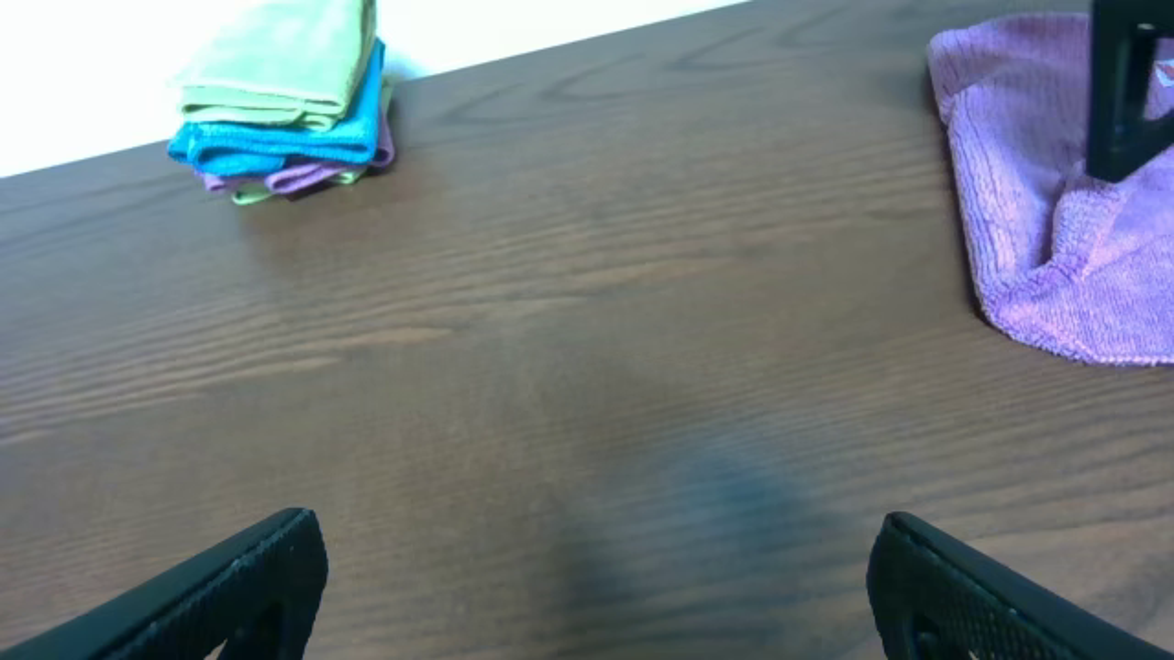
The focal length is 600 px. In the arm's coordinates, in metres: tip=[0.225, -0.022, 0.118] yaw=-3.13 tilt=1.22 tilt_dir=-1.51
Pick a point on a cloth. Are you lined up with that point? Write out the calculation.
Cloth: at (276, 74)
Where the gripper would land if it went straight down: below the picture
Offset right in the picture ≈ -0.212 m
Offset up in the picture ≈ 0.342 m
Picture right, in the arm's axes = (cos(yaw), sin(yaw)) = (cos(-3.13), sin(-3.13)) = (-1.000, -0.012)
Picture up, in the arm's axes = (-sin(yaw), cos(yaw)) = (0.012, -1.000)
Move = offset right × picture right + offset up × picture up = -0.212 × (-1.000, -0.012) + 0.342 × (0.012, -1.000) = (0.216, -0.339) m
Goal = tip + move = (0.225, -0.022) + (0.216, -0.339) = (0.441, -0.361) m
Distance to move = √(0.216² + (-0.339)²) = 0.402 m
Lined up (within 0.02 m)? 0.402 ≥ 0.02, so no
